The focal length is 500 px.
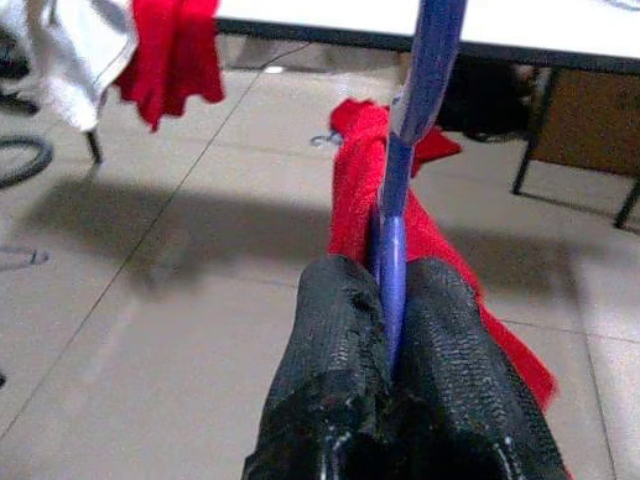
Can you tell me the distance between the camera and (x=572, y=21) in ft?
1.738

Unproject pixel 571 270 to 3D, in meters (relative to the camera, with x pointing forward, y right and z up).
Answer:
(1.139, 0.588, -0.071)

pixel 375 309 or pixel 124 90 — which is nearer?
pixel 375 309

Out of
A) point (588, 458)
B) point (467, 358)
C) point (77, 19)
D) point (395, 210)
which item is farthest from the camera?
point (588, 458)

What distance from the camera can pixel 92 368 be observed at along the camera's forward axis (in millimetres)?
980

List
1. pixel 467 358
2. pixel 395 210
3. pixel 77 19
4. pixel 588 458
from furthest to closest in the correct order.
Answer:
pixel 588 458, pixel 77 19, pixel 395 210, pixel 467 358

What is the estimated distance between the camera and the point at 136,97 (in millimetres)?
564

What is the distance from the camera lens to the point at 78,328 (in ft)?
3.424

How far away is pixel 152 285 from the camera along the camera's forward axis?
1.117m

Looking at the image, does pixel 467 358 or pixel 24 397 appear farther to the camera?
pixel 24 397

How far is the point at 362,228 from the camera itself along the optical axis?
3.88 inches

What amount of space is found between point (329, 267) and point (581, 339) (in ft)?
3.600

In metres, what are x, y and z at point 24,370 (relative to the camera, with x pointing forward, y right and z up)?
(0.982, -0.558, -0.247)

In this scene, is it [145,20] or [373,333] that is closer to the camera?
[373,333]

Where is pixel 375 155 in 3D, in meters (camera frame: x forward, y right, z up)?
(0.115, 0.013, 0.020)

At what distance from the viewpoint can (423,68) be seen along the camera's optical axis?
64 mm

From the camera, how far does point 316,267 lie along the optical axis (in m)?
0.082

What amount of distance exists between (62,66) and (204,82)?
0.144 metres

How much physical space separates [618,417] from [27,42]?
3.494ft

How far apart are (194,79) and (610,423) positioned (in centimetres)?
90.6

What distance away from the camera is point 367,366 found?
60 mm
